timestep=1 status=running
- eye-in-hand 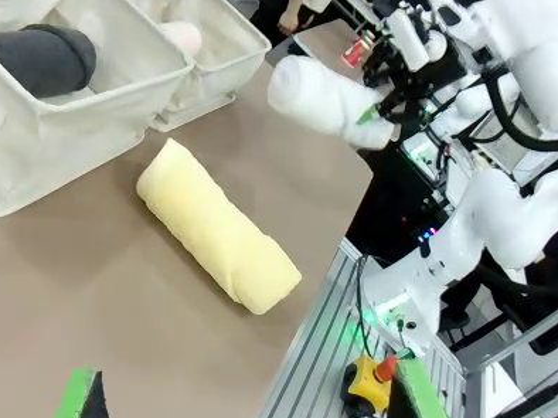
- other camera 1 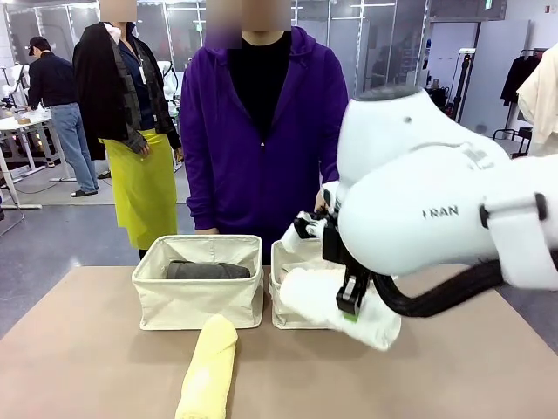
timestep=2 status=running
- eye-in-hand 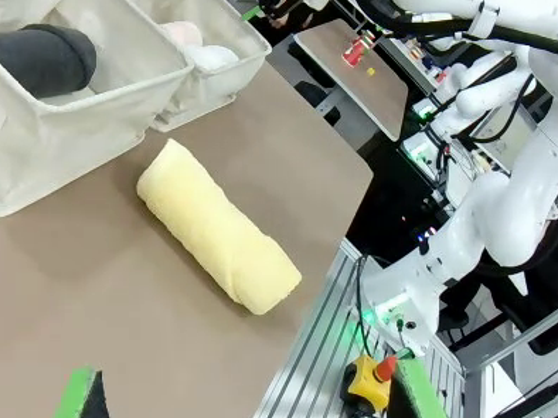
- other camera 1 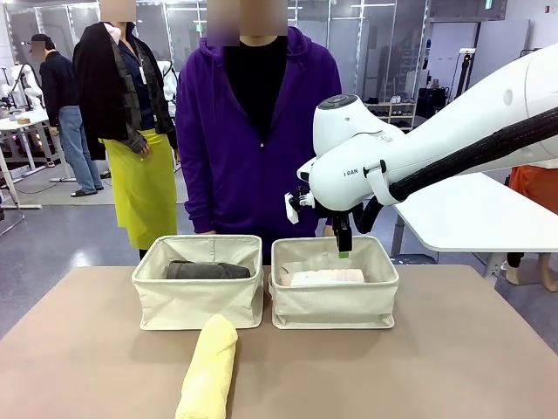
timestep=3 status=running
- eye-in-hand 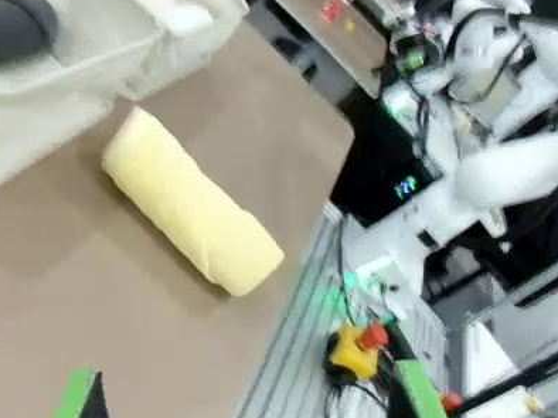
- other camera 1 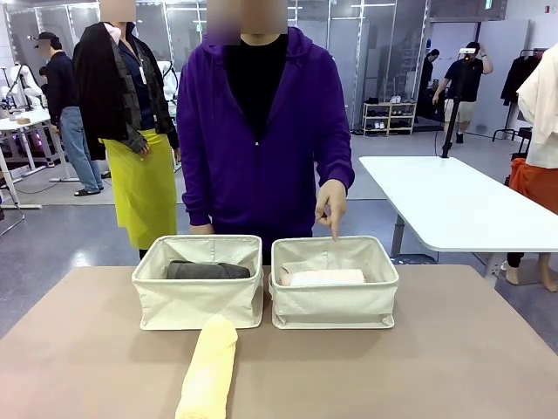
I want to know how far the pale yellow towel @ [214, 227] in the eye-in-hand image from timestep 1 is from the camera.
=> 556 mm
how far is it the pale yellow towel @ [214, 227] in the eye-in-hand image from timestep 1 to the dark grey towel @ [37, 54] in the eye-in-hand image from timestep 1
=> 275 mm
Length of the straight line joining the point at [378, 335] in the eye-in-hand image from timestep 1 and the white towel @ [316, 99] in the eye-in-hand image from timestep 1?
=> 586 mm
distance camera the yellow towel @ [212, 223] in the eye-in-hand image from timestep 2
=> 557 mm
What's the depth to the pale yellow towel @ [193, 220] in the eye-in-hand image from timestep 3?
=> 513 mm
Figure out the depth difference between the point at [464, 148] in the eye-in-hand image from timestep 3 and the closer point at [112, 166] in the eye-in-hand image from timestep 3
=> 2128 mm
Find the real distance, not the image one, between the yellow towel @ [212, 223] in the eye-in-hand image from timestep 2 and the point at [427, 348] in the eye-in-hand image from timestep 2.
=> 741 mm
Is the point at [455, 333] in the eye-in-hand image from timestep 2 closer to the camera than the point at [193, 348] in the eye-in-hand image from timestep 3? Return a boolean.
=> False
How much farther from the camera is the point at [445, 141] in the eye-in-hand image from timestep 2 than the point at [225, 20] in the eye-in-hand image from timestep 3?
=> 1487 mm
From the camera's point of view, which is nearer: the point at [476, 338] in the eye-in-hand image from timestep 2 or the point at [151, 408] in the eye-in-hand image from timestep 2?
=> The point at [151, 408] in the eye-in-hand image from timestep 2
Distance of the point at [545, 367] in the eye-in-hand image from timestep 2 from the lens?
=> 2773 mm
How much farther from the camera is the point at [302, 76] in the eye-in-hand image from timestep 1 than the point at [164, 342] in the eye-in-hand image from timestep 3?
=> 176 mm
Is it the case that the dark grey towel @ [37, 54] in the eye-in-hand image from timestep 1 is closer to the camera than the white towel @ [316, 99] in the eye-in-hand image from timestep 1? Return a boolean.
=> True
